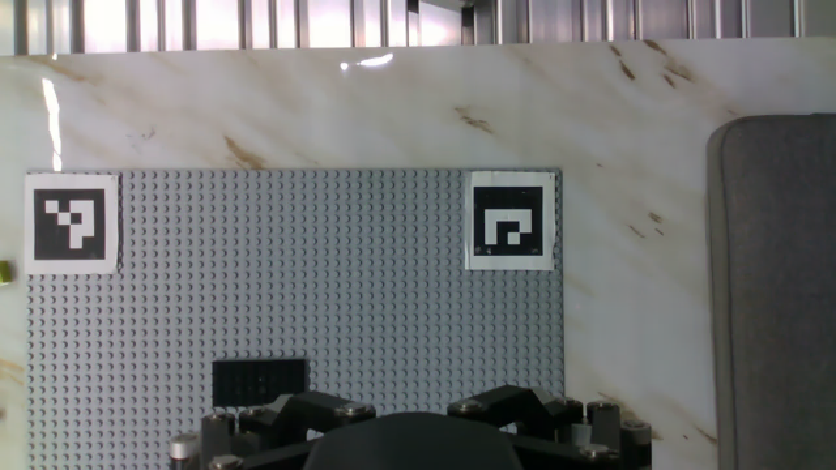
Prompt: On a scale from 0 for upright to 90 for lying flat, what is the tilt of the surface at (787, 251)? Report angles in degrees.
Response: approx. 88 degrees

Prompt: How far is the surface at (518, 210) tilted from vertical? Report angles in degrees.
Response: approx. 88 degrees

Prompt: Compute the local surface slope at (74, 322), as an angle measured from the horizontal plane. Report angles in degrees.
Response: approx. 1 degree

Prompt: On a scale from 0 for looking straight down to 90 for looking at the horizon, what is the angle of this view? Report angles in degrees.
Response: approx. 1 degree

